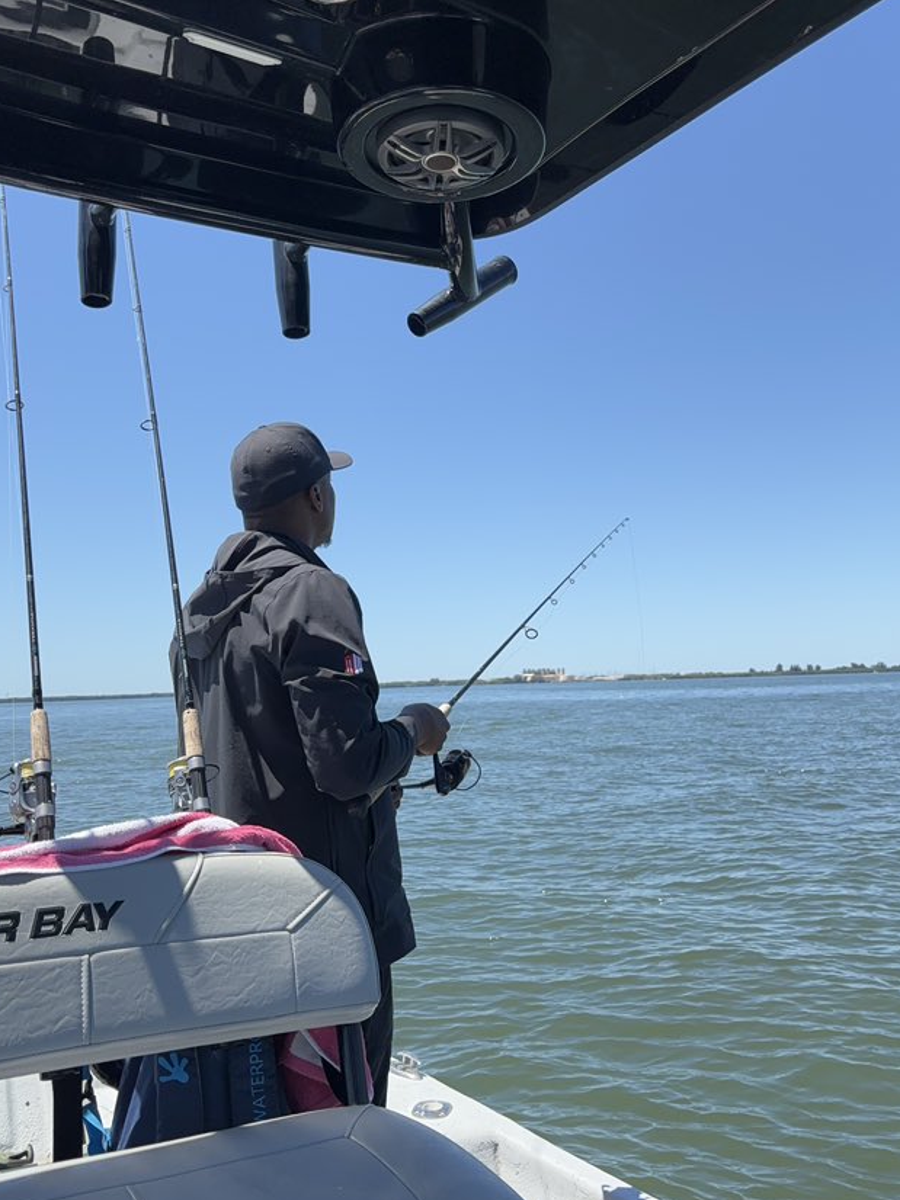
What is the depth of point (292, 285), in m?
1.833
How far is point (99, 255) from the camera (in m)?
1.664
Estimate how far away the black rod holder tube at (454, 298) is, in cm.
178.7
